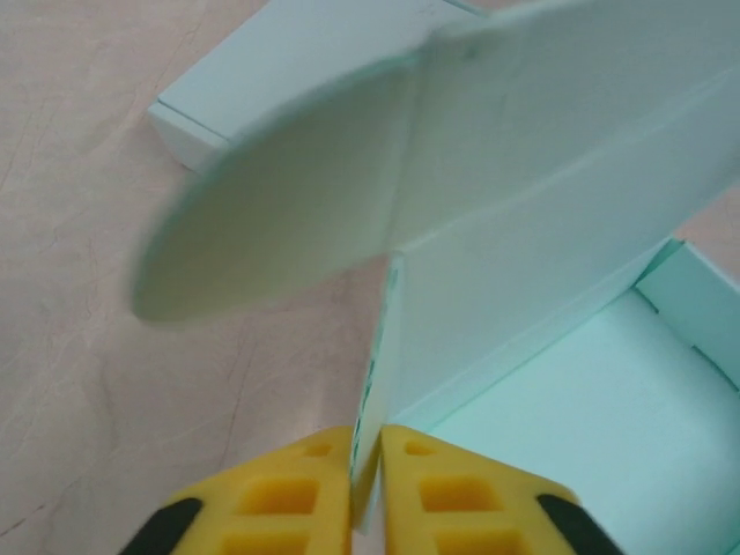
Operator: How far is the surface at (674, 525) from where the picture was taken? (in centimetres) No need to be exact. Just the number.
Robot: 18
Operator: please estimate depth for the surface at (563, 245)
(in centimetres) No need to be exact. Just the number.
Robot: 12
Operator: At what distance from the camera does the surface at (22, 205) appear? (in centimetres) No need to be exact. Just the number.
Robot: 23
